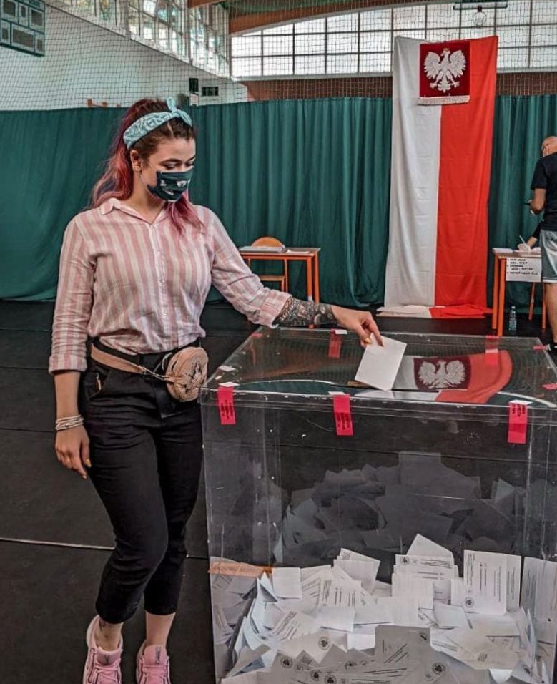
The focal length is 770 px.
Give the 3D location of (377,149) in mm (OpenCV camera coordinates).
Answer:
(873, -1709, 6796)

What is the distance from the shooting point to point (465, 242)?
253 inches

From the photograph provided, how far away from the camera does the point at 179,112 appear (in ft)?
4.97

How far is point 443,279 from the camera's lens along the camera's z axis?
6.51m

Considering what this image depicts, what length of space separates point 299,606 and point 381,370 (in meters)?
0.58

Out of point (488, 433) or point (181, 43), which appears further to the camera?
point (181, 43)

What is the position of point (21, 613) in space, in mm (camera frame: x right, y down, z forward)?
(-681, 716, 2045)

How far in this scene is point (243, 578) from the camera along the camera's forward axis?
5.97 ft

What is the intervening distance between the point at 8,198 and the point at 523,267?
459 cm

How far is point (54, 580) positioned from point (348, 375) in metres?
1.13

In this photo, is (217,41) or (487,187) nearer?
(487,187)

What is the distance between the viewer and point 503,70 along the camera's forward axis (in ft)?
51.6

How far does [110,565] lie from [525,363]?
39.6 inches

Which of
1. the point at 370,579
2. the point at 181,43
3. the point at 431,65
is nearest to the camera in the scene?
the point at 370,579

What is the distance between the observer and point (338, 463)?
2.42 m

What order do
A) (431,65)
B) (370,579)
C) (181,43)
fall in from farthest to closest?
(181,43) > (431,65) > (370,579)

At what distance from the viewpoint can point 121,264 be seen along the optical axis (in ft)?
4.87

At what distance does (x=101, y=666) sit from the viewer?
1.68 meters

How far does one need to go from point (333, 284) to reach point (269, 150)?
1346 mm

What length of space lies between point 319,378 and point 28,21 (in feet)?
29.9

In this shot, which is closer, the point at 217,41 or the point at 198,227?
the point at 198,227

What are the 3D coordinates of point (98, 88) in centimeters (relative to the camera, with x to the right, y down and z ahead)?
(-267, -376, 1113)

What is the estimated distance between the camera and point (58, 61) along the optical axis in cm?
1001
